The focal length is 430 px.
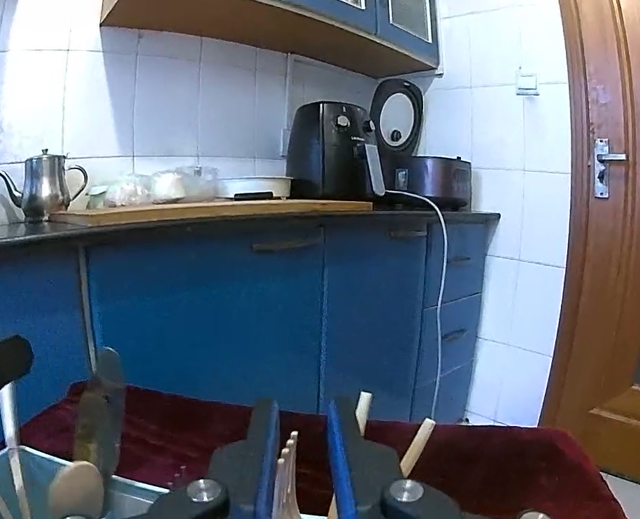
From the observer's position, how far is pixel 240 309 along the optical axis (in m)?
0.74

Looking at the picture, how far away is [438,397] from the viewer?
1304 millimetres

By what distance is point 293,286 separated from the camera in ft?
2.69

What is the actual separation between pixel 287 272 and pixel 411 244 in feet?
1.30

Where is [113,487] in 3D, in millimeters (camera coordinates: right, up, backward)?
(-93, -101, -157)

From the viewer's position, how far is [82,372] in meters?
0.55

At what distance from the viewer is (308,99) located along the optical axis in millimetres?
1414

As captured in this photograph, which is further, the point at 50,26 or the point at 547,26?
the point at 547,26

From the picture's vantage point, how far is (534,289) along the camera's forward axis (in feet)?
4.20

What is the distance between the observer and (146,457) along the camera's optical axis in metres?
0.33

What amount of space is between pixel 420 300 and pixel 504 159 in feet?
1.97

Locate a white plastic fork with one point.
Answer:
(291, 506)

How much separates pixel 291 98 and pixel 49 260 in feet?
3.46

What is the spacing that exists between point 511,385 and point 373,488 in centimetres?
149.3

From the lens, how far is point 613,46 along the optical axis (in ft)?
3.14

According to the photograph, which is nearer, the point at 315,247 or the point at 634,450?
the point at 315,247

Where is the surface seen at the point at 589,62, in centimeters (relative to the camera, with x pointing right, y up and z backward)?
(82.9, 62.6, -102.8)
